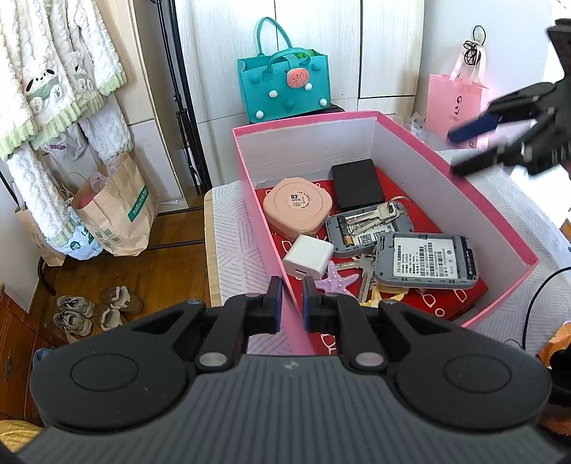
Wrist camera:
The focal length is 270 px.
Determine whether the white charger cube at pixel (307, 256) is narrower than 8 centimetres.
Yes.
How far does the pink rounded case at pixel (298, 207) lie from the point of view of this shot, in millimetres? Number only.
308
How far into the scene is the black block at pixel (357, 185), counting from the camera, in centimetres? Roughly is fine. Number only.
34
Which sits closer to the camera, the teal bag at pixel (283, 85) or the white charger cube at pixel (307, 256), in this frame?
white charger cube
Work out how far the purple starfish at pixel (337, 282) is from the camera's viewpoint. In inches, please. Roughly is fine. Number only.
10
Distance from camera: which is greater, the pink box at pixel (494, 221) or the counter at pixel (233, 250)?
counter
